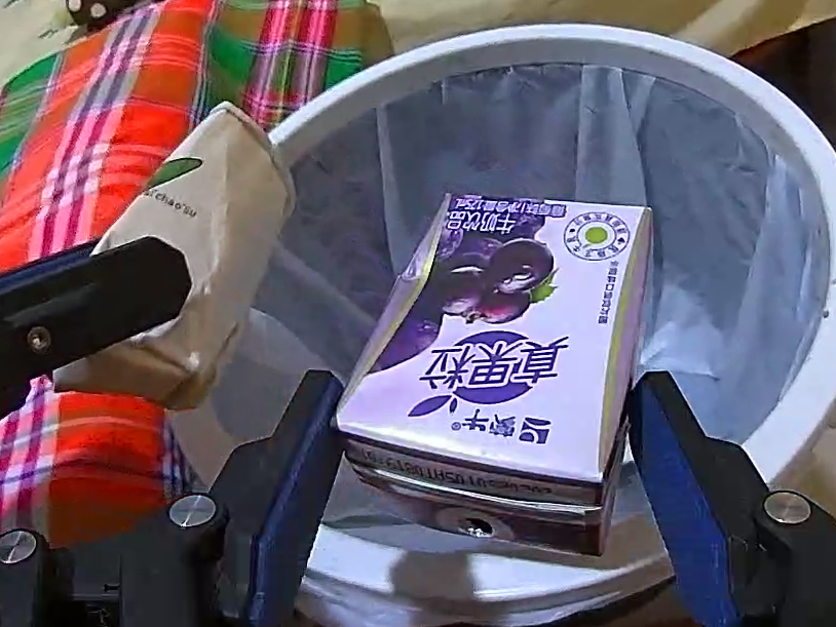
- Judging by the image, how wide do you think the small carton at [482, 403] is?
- 5.0 centimetres.
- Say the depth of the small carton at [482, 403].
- 10.5 centimetres.
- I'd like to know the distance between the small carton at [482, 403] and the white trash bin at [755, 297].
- 16.7 centimetres.
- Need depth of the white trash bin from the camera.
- 23.2 centimetres.
